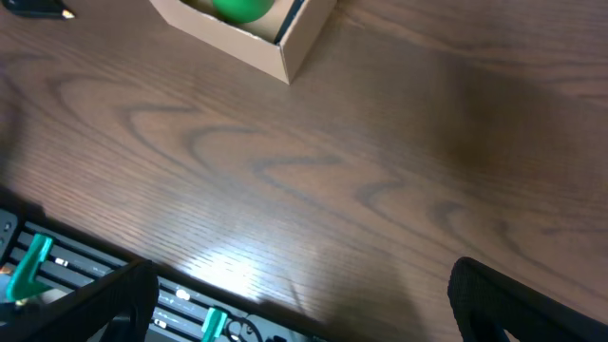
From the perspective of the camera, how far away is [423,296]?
0.366 m

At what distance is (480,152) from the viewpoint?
38.3cm

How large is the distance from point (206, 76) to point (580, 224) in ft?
1.649

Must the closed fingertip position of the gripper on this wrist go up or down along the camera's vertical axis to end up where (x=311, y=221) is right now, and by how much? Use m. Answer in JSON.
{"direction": "down", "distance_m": 0.030}

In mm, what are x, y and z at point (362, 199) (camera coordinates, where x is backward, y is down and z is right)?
(-383, 37, 76)

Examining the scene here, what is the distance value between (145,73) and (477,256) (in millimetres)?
486

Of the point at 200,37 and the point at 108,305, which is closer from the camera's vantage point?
the point at 108,305

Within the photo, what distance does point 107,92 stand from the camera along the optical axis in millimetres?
413

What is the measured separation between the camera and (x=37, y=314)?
6.1cm

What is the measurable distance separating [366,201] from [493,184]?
0.159 metres

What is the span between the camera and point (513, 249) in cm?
36.8

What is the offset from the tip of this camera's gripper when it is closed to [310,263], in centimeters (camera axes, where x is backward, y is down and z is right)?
(-28.2, 8.0, 1.1)

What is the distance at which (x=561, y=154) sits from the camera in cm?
37.8

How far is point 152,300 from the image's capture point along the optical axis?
0.095 m

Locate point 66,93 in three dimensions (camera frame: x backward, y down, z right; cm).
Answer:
(-41.5, -10.3, -31.9)

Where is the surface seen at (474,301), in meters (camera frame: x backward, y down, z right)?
(-0.082, 0.035, 0.046)

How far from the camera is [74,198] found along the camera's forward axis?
1.307 ft

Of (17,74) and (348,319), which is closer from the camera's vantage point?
(348,319)

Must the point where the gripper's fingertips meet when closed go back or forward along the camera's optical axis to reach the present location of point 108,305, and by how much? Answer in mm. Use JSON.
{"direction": "back", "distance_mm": 21}

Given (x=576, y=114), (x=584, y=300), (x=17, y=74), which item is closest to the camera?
(x=584, y=300)

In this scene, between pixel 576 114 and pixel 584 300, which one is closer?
pixel 584 300

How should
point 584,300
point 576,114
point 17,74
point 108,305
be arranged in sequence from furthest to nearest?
point 17,74 → point 576,114 → point 584,300 → point 108,305

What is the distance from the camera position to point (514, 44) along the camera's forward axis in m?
0.397

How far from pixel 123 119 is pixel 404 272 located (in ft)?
1.347

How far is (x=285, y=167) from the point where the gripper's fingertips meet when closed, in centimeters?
30.0

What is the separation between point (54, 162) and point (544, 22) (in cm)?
67.2

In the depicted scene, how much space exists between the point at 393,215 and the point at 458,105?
163 millimetres
